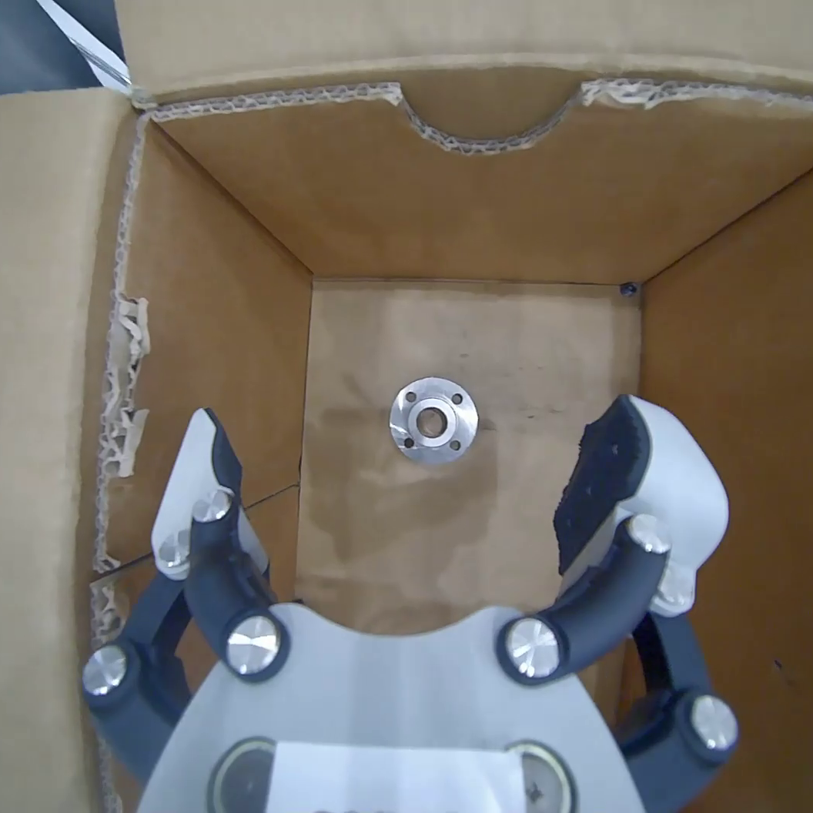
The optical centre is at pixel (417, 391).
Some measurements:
<question>Give the white label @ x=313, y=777's coordinates in the camera frame, in centimetres, with axes x forward, y right, z up.</question>
<answer>(4.1, -1.0, -4.5)</answer>
<question>Give the round metal flange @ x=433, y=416's coordinates in the camera frame, in centimetres, with axes x forward, y right, z up.</question>
<answer>(24.4, 2.1, -1.3)</answer>
